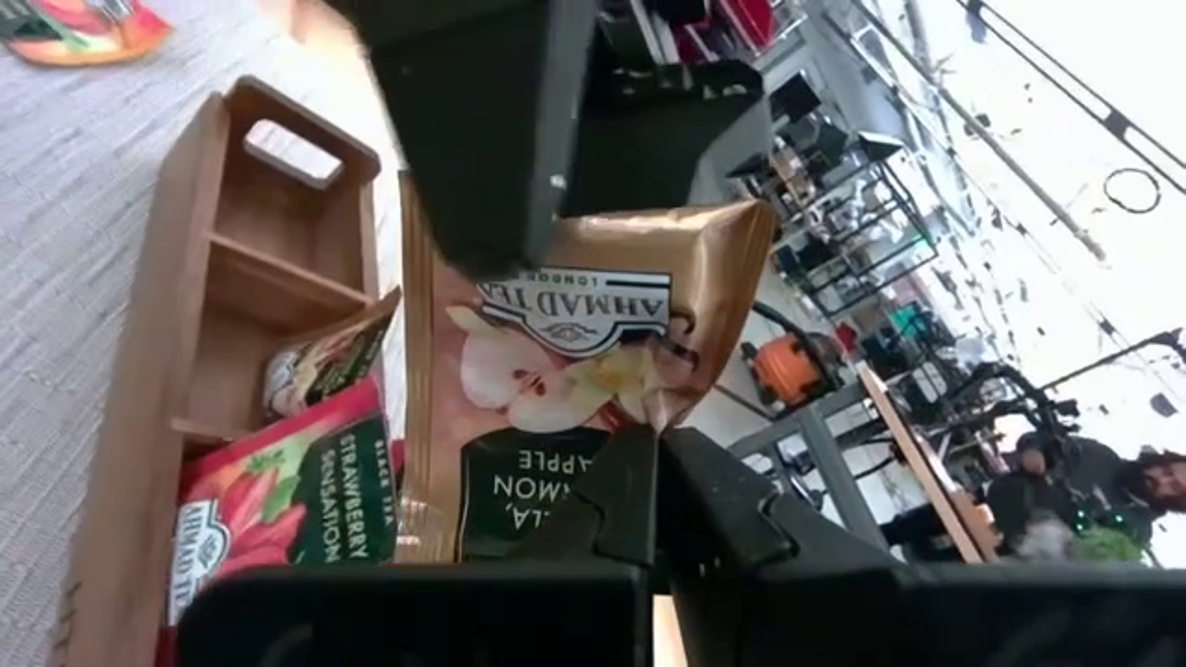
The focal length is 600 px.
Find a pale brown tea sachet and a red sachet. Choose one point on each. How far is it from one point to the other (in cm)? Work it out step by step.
Pale brown tea sachet: at (577, 352), depth ≈ 10.5 cm
Red sachet: at (278, 501), depth ≈ 16.1 cm
Difference across the image ≈ 9.3 cm
Depth difference = 16.1 - 10.5 = 5.6 cm
Total distance = √(difference across the image² + depth difference²) = √(9.3² + 5.6²) = 10.9 cm
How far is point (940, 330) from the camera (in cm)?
434.8
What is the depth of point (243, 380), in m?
0.24
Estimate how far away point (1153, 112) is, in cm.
335.8
